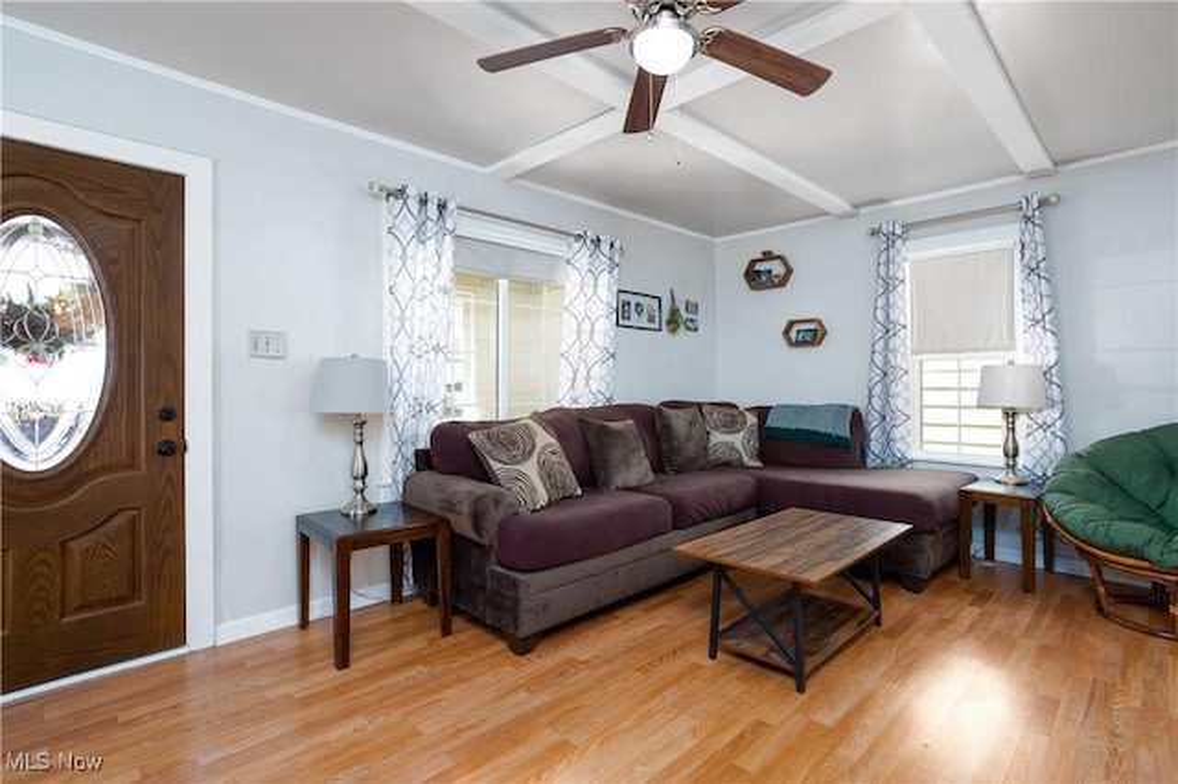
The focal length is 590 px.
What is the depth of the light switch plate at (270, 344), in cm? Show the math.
Edge pixels: (247, 344), (287, 344)
Real span ≈ 18.4 cm
Span in pixels = 287 − 247 = 40 px
Depth = focal length × real span ÷ span in pixels = 590 × 18.4 ÷ 40 = 271.4 cm
